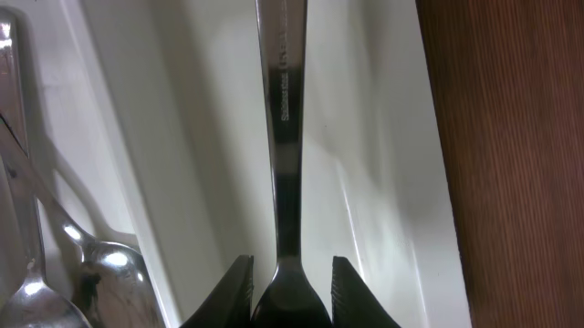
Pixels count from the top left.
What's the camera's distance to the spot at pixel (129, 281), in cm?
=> 14.4 cm.
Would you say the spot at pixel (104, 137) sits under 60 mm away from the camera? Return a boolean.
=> False
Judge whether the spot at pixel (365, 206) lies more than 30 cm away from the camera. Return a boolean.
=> False
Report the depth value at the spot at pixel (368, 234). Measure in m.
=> Around 0.150 m.
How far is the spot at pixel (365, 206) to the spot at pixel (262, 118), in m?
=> 0.069 m or so.
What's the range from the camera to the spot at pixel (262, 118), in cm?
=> Approximately 15.4 cm.
